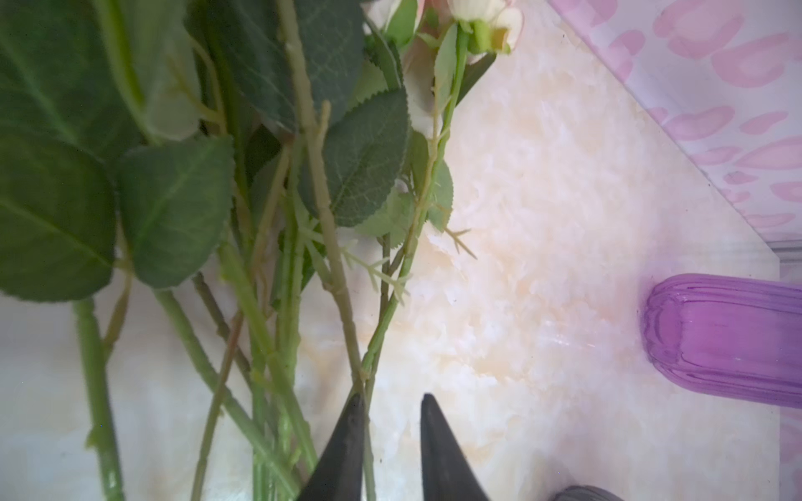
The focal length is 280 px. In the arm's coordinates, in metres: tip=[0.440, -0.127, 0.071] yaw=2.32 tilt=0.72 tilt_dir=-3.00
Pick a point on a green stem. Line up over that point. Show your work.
Green stem: pixel (93, 359)
Spot straight below the gripper: (336, 365)
Error right in the image ≈ -0.085 m
Error up in the image ≈ 0.019 m
Image right, in the arm's axes = (cos(yaw), sin(yaw)) = (cos(2.32), sin(2.32)) = (-0.681, 0.732)
Image up, in the arm's axes = (-sin(yaw), cos(yaw)) = (-0.732, -0.681)
Move = error right × image right + error up × image up = -0.085 × (-0.681, 0.732) + 0.019 × (-0.732, -0.681) = (0.044, -0.075) m
New position = tip + move = (0.440, -0.127) + (0.044, -0.075) = (0.484, -0.202) m
Distance to move = √(0.044² + (-0.075)²) = 0.087 m
Lined up before moving (within 0.02 m)? 0.087 ≥ 0.02, so no
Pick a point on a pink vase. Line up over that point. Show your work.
Pink vase: pixel (722, 326)
Spot straight below the gripper: (336, 365)
Error right in the image ≈ 0.315 m
Error up in the image ≈ 0.005 m
Image right, in the arm's axes = (cos(yaw), sin(yaw)) = (cos(2.32), sin(2.32)) = (-0.681, 0.732)
Image up, in the arm's axes = (-sin(yaw), cos(yaw)) = (-0.732, -0.681)
Move = error right × image right + error up × image up = 0.315 × (-0.681, 0.732) + 0.005 × (-0.732, -0.681) = (-0.218, 0.227) m
New position = tip + move = (0.440, -0.127) + (-0.218, 0.227) = (0.222, 0.100) m
Distance to move = √((-0.218)² + 0.227²) = 0.315 m
Lined up before moving (within 0.02 m)? 0.315 ≥ 0.02, so no
